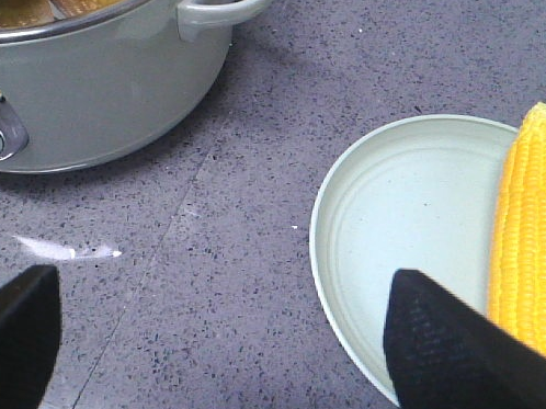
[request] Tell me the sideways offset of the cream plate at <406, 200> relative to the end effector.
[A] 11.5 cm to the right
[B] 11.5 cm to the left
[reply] A
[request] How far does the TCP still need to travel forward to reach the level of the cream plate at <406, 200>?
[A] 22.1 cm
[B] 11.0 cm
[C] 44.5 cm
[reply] A
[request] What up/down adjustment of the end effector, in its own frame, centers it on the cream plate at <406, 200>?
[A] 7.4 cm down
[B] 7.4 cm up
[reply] A
